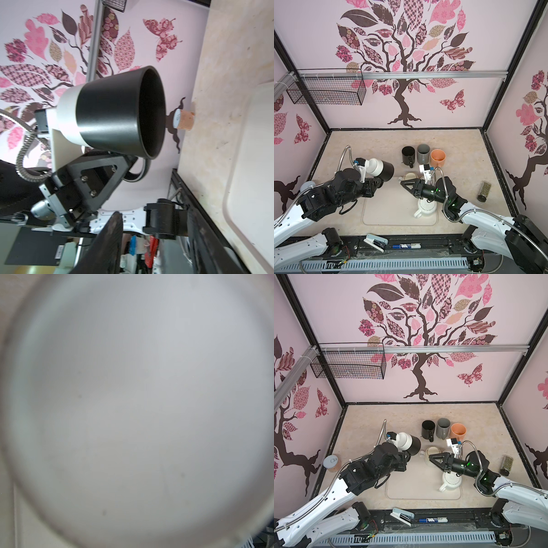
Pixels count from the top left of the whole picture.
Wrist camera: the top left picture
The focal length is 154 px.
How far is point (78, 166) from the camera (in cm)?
19.6
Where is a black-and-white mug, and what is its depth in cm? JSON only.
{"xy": [116, 111], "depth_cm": 13.3}
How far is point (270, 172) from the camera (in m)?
0.252
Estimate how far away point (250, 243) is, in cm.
26.6
